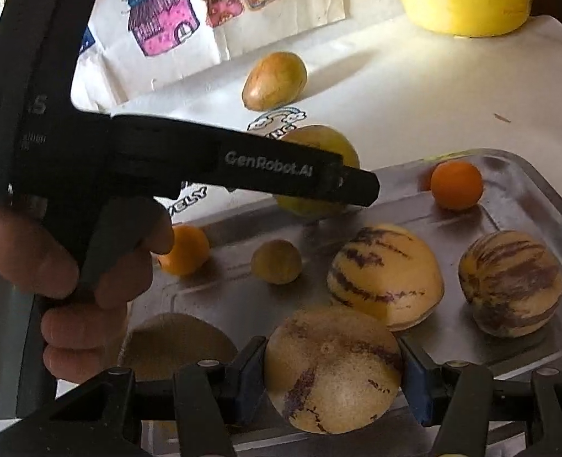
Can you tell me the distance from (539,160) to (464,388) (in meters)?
0.252

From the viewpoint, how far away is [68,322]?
14.4 centimetres

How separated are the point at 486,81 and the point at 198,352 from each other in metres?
0.361

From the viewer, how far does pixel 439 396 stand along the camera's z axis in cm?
9.0

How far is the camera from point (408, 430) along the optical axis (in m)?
0.159

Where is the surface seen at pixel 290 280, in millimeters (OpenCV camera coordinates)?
(6, 30, 239)

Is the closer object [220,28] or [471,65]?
[471,65]

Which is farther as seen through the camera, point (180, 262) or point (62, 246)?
point (180, 262)

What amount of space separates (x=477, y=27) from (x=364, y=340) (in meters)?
0.449

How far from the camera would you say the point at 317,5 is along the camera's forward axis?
0.489m

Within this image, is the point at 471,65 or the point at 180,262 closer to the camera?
the point at 180,262

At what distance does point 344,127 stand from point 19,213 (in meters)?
0.288

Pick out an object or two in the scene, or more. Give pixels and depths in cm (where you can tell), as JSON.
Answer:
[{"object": "pale striped melon", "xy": [333, 370], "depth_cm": 11.0}, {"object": "small brown fruit", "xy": [277, 262], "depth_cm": 23.6}, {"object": "kiwi", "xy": [177, 347], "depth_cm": 17.9}, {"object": "mango", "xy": [321, 141]}]

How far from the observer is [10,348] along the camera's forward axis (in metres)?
0.137

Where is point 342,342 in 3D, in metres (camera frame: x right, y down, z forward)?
(0.017, 0.033, 0.115)

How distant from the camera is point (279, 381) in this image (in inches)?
4.56

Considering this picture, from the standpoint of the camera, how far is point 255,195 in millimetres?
321

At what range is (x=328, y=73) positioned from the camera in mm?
450
